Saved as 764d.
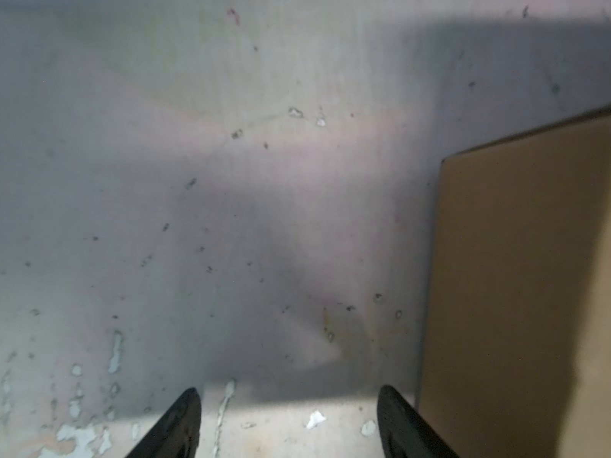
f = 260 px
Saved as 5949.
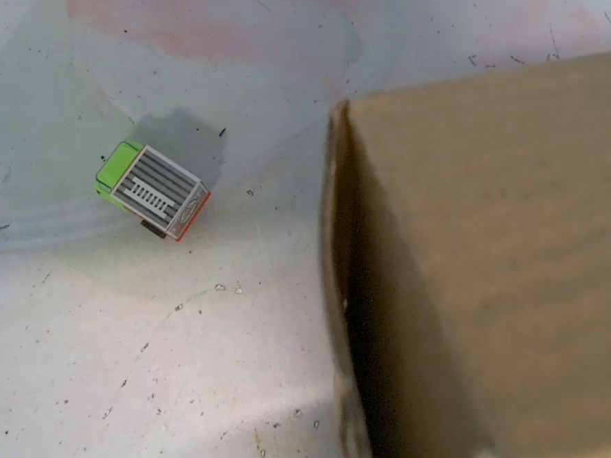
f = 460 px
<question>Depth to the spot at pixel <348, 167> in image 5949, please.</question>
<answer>7.1 cm</answer>
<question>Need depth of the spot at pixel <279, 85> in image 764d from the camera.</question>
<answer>9.1 cm</answer>
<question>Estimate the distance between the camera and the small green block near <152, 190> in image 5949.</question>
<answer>21.5 cm</answer>
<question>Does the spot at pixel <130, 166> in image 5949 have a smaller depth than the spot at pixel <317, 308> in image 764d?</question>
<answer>no</answer>
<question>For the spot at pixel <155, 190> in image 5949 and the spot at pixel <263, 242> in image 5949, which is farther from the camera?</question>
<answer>the spot at pixel <263, 242> in image 5949</answer>
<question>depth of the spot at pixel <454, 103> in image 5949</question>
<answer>6.9 cm</answer>
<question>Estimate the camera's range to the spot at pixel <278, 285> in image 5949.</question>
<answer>25.0 cm</answer>
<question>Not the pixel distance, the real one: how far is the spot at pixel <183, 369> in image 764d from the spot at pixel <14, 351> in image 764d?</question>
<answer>6.3 cm</answer>
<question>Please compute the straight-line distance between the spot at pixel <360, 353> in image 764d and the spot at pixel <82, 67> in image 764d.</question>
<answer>13.7 cm</answer>
